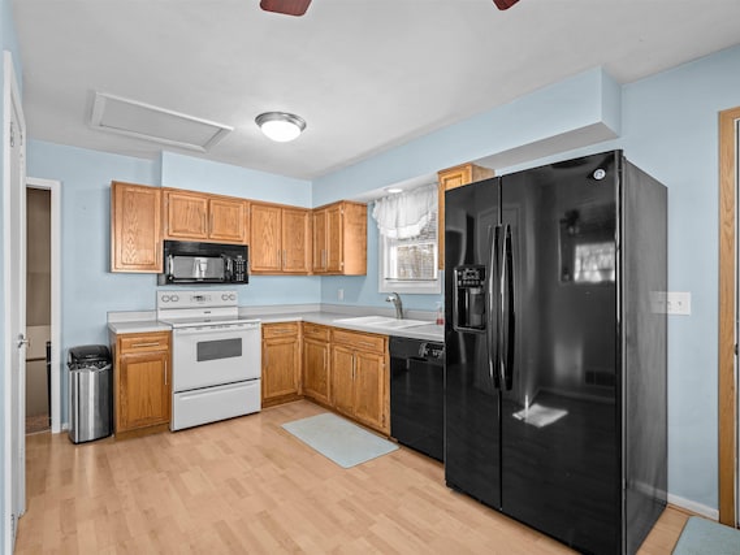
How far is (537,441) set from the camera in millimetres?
2058

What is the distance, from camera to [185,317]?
13.5 ft

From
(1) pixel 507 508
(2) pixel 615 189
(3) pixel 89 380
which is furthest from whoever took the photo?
(3) pixel 89 380

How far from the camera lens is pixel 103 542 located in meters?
2.02

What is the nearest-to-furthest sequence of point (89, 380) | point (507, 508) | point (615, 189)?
point (615, 189) < point (507, 508) < point (89, 380)

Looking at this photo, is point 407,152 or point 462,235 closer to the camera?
point 462,235

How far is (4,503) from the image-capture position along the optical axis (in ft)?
4.86

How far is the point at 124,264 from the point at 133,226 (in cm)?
36

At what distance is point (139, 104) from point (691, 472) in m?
4.22

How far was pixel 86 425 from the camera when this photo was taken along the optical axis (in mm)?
3230

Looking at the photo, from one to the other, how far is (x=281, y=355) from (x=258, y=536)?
2.23m

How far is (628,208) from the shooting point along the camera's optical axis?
1.88 metres

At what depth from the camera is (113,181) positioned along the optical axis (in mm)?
3665

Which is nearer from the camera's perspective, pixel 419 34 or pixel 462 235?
pixel 419 34

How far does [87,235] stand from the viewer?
373cm

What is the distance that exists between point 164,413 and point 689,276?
4026 mm

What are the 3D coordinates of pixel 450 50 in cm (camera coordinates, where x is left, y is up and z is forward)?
(-44, 124, 218)

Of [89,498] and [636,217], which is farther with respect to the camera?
[89,498]

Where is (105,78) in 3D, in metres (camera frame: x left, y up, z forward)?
(1.65, 1.24, 2.48)

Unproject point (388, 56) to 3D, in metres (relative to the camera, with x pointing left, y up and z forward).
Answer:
(-0.10, 1.24, 2.25)

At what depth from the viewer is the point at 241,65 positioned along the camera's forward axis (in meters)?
2.34

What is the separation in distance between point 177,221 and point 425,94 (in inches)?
104

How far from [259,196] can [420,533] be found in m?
3.71
